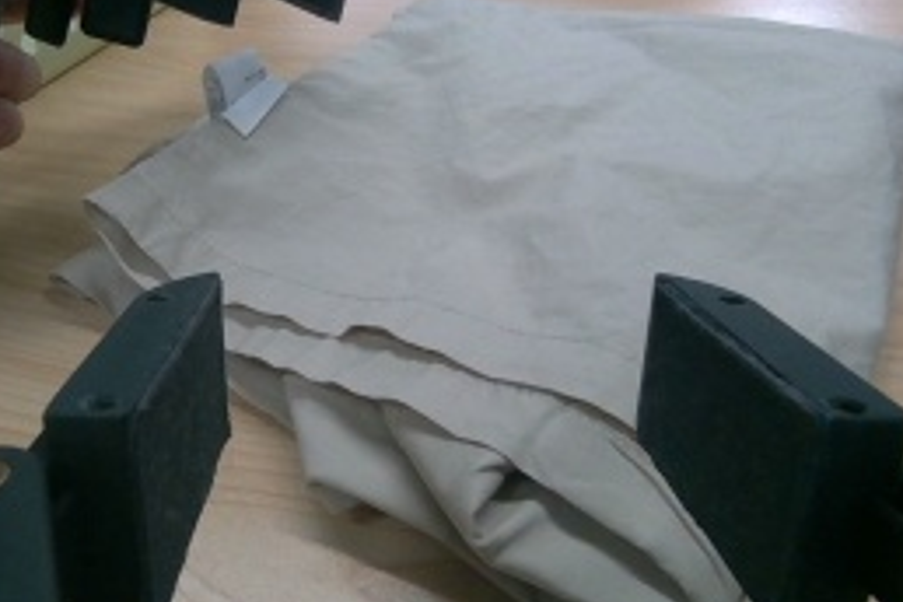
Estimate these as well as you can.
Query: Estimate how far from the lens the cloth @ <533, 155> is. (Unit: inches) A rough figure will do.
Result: 9 inches
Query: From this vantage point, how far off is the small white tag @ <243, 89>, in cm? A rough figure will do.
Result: 24 centimeters
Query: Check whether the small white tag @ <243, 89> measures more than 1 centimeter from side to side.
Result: yes
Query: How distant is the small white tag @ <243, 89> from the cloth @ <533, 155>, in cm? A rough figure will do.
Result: 9 centimeters
